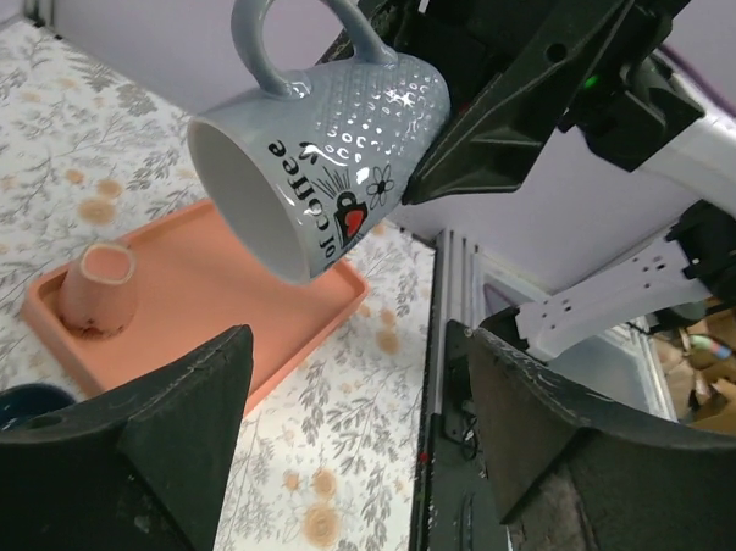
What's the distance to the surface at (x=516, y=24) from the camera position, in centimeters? 21.0 centimeters
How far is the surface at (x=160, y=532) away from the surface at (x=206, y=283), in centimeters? 49.9 centimeters
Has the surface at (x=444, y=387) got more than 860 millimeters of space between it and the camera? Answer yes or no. No
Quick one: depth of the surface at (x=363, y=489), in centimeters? 53.4 centimeters
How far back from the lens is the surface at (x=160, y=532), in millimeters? 83 millimeters
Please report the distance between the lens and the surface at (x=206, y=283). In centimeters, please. 55.6 centimeters
